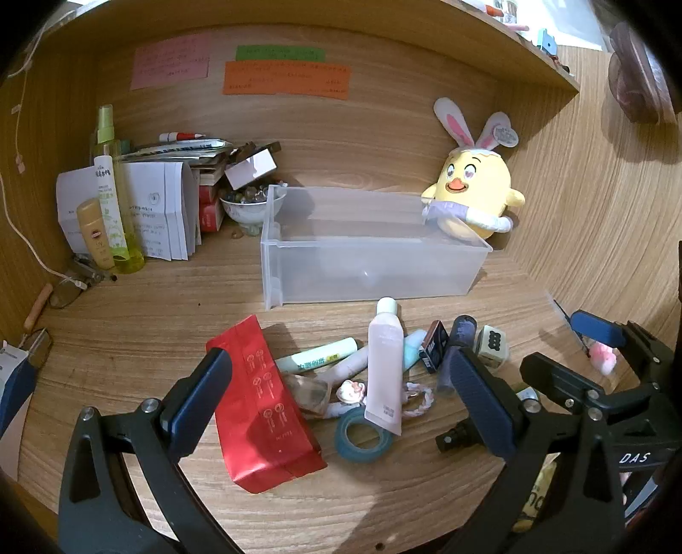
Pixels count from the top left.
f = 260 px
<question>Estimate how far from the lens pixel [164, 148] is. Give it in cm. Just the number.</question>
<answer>26.6</answer>
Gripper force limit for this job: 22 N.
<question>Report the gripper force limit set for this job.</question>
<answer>The gripper force limit is 22 N.</answer>
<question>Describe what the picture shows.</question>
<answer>A gripper's two black jaws reach toward a wooden surface holding a red packet, a pale bottle, a roll of blue tape and other small items, with a clear plastic bin and a yellow plush toy with bunny ears behind them.</answer>
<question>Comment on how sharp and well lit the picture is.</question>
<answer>The picture is reasonably sharp and brightly lit, with dark corners around the edge.</answer>
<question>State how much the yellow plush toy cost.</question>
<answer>Can't tell from the photo.</answer>
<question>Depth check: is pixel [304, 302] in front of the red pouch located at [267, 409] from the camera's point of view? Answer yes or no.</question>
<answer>no</answer>
